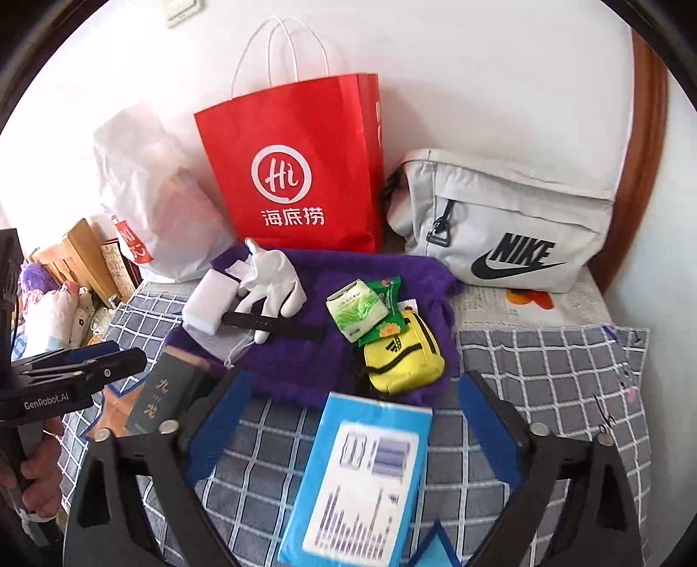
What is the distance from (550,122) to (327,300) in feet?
1.474

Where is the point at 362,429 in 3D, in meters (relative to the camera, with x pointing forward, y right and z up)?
(0.191, 0.006, -0.103)

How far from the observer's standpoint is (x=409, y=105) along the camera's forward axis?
1.037 ft

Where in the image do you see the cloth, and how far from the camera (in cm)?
(314, 349), 30.8 cm

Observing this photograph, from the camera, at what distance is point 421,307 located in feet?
1.062

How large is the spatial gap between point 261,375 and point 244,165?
0.881 ft

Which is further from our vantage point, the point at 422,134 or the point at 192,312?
the point at 422,134

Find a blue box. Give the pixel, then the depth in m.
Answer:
[362,480], 0.163 m

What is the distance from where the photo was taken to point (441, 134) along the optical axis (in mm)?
340

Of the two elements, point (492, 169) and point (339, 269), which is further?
point (339, 269)

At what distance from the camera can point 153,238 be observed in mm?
312

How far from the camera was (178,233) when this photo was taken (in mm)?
339

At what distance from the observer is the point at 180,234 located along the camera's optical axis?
0.343 meters

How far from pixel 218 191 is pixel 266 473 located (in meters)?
0.479

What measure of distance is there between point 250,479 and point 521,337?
1.163 feet

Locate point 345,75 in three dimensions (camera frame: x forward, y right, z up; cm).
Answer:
(21.1, -0.9, 23.2)

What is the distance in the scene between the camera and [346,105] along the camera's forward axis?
236mm

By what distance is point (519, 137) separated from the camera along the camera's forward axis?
31.0 centimetres

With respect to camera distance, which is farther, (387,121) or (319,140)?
(387,121)
